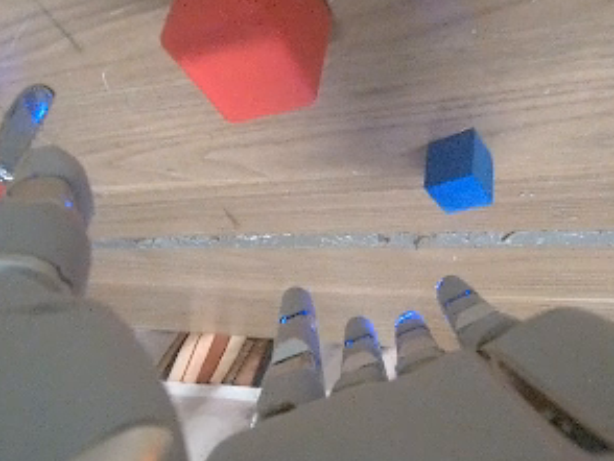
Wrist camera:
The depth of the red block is 137 millimetres.
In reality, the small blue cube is 35 millimetres wide.
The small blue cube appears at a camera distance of 215 millimetres.
